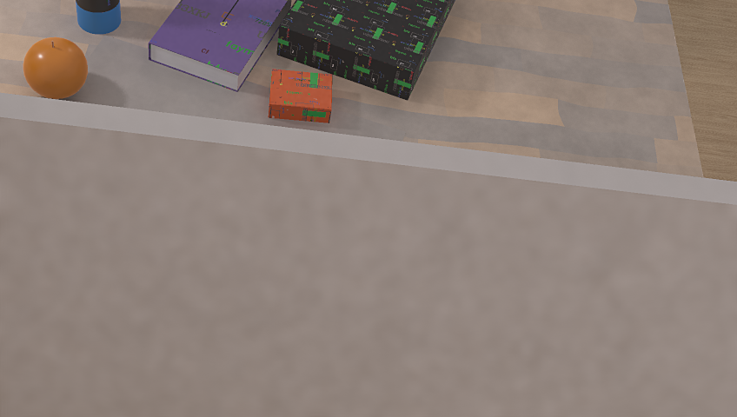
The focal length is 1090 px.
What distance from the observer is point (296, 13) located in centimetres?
151.6

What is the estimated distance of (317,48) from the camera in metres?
1.502

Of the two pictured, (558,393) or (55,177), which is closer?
(55,177)

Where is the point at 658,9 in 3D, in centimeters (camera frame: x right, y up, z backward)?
(45.8, 31.4, -171.8)

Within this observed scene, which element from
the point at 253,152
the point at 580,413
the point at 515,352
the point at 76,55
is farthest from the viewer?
the point at 76,55

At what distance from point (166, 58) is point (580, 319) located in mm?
859

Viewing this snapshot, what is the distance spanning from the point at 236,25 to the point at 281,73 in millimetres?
105

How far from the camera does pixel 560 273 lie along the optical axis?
2.494 feet

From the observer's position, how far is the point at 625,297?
2.560ft

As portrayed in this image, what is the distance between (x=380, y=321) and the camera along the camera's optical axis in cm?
81.7

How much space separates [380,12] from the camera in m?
1.541

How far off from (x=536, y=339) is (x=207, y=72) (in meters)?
0.791

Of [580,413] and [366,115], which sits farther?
[366,115]

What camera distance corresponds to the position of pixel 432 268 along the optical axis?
29.98 inches

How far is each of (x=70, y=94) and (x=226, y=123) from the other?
2.609 ft

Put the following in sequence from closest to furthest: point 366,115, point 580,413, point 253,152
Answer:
1. point 253,152
2. point 580,413
3. point 366,115

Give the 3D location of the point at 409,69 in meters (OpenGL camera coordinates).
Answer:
(0.056, 0.190, -1.477)

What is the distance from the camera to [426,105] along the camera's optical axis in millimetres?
1517

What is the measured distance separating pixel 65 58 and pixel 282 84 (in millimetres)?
283

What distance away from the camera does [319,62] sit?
1.521 m

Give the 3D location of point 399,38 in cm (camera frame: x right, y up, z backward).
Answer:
(4.3, 23.7, -151.2)

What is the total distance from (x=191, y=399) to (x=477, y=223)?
33.7 cm

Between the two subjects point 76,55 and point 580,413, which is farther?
point 76,55
